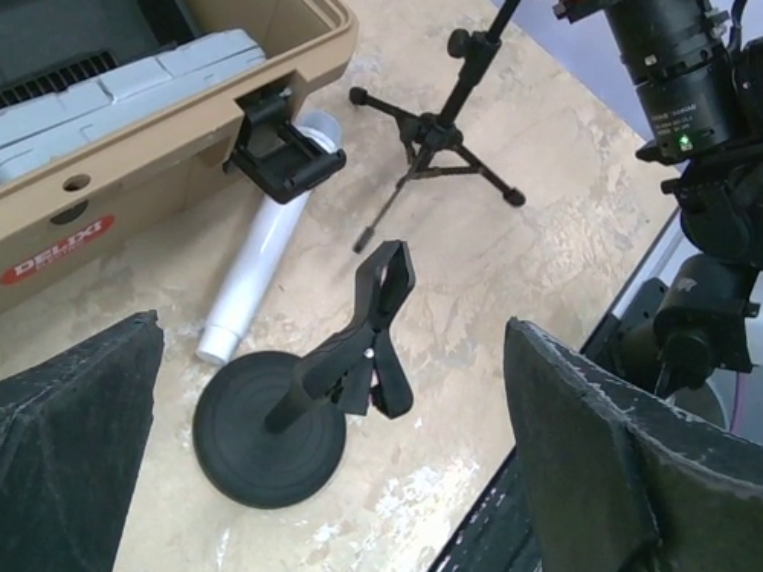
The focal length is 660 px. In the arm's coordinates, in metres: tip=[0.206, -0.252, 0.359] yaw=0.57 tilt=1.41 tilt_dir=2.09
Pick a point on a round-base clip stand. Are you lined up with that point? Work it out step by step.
Round-base clip stand: at (293, 424)
Spot straight below the gripper: (196, 528)
Error right in the image ≈ 0.058 m
Error up in the image ≈ 0.070 m
Image right, in the arm's axes = (cos(yaw), sin(yaw)) = (cos(0.57), sin(0.57)) = (0.842, 0.540)
Image up, in the arm's axes = (-sin(yaw), cos(yaw)) = (-0.540, 0.842)
Move = error right × image right + error up × image up = 0.058 × (0.842, 0.540) + 0.070 × (-0.540, 0.842) = (0.011, 0.090) m
Target = tip + move = (0.206, -0.252) + (0.011, 0.090) = (0.217, -0.162) m
Distance to move = √(0.011² + 0.090²) = 0.091 m
Lined up (within 0.02 m)? 0.091 ≥ 0.02, so no
